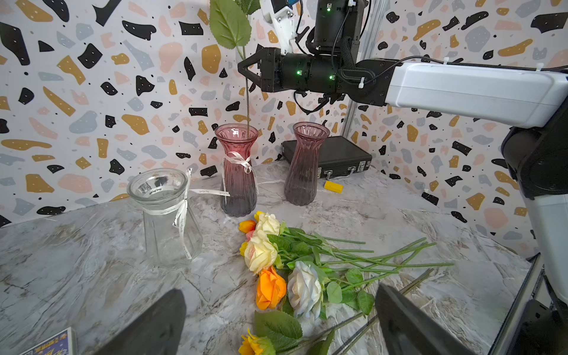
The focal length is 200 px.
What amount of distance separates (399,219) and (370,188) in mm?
146

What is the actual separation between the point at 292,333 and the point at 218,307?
5.56 inches

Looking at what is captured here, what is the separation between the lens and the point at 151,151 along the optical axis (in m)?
0.549

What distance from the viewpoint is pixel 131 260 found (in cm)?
41.8

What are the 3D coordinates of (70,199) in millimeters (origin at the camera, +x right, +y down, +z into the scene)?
(-514, 32, 487)

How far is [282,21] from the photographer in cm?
33.4

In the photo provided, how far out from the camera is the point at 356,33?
0.989ft

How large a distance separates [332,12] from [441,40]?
591 millimetres

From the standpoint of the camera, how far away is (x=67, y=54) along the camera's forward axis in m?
0.378

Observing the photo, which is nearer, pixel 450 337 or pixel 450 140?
pixel 450 337

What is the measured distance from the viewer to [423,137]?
73.5cm

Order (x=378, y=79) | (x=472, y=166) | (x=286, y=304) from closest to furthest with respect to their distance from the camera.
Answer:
1. (x=378, y=79)
2. (x=286, y=304)
3. (x=472, y=166)

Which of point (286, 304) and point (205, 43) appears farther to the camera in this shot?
point (205, 43)

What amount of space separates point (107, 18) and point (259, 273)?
1.813ft

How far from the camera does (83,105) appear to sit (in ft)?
1.389

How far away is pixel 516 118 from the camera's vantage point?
242 millimetres

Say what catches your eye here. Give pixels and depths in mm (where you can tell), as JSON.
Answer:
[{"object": "clear vase", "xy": [166, 215]}, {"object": "plain ribbed vase", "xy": [306, 162], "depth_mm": 546}, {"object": "ribbon bow", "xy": [238, 159], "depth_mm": 448}]

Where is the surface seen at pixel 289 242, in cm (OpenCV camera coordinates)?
(1.9, 11.9, 43.8)
